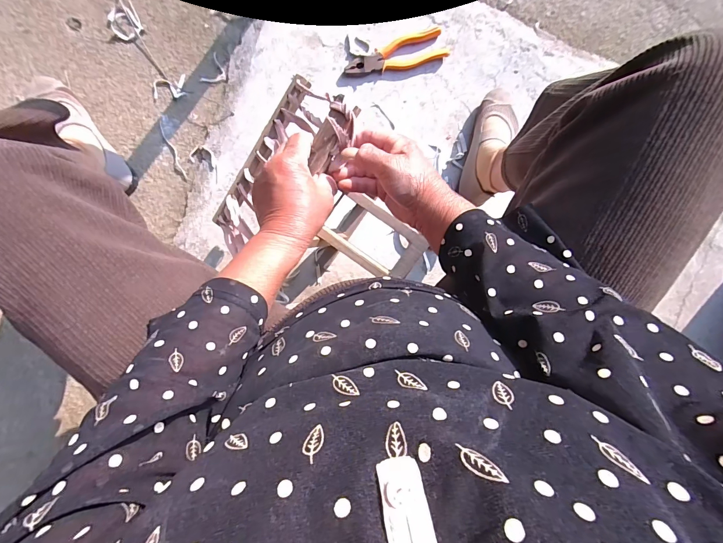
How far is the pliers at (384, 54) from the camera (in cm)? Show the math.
Edge pixels: (349, 61), (450, 51)
True size across the line of sight ≈ 19.3 cm
Size in the image = √((450 − 349)² + (61 − 51)²) = 101 px
Focal length ≈ 340 px
Depth = focal length × true size ÷ size in the image = 340 × 19.3 ÷ 101 = 65.0 cm
